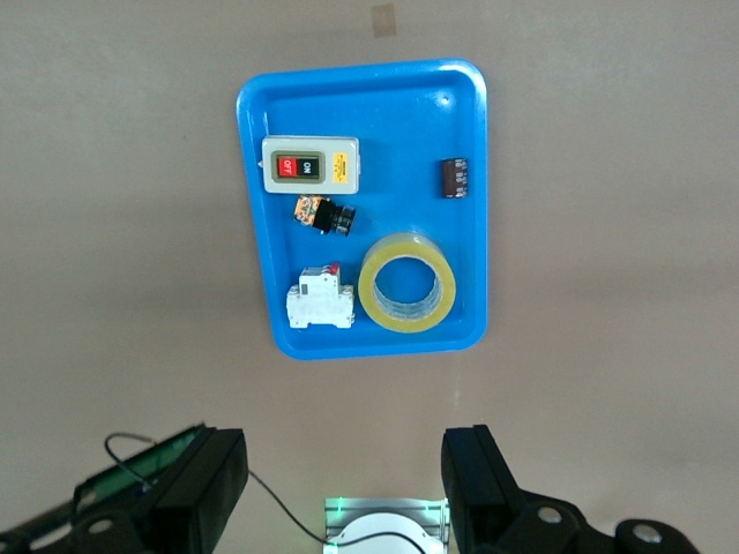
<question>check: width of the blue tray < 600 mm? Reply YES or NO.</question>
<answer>YES</answer>
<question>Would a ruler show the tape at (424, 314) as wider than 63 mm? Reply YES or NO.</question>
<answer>YES</answer>
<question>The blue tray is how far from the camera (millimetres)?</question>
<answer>497</answer>
